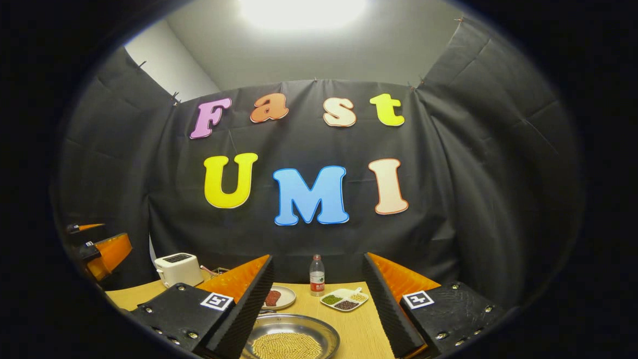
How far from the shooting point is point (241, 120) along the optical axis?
0.962 m

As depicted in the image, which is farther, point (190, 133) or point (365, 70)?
point (365, 70)

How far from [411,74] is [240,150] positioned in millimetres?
3047

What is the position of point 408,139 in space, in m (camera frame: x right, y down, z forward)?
(0.498, -0.254, 0.862)

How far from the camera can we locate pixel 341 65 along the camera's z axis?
2.246 m

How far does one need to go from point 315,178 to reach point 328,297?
0.610m

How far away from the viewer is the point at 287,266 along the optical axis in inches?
28.76

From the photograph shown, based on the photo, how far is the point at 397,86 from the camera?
1011 millimetres

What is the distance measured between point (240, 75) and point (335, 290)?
338.3 centimetres

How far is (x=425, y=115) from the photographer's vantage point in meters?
0.847

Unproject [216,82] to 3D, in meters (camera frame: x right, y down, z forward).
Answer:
(-1.872, -2.057, 2.335)

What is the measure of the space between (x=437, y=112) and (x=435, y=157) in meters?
0.311

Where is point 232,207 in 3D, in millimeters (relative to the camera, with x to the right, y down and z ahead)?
(-445, 162, 807)

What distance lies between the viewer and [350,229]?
76.3cm

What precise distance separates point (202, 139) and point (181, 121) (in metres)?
0.347

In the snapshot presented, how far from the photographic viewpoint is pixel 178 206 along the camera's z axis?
30.25 inches

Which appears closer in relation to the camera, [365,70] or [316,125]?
[316,125]

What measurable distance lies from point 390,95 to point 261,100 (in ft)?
2.820

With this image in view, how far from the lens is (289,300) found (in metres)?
0.521

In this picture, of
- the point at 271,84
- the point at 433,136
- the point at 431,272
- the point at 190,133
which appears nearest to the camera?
the point at 431,272

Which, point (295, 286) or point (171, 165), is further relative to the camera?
point (171, 165)

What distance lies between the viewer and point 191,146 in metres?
0.891

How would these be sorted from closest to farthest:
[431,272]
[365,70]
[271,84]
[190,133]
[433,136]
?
[431,272] < [433,136] < [190,133] < [271,84] < [365,70]
